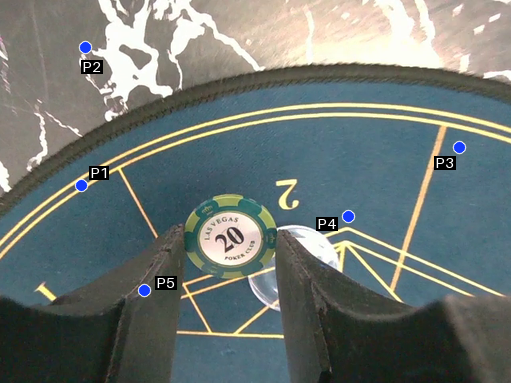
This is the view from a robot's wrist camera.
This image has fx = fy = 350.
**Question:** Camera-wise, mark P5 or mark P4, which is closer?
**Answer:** mark P5

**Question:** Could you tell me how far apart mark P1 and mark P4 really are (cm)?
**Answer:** 14.4

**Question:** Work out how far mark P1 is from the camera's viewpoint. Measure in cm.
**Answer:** 18.0

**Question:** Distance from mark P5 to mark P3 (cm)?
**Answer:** 17.1

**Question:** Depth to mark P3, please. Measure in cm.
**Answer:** 18.1

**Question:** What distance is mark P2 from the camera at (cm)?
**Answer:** 16.9

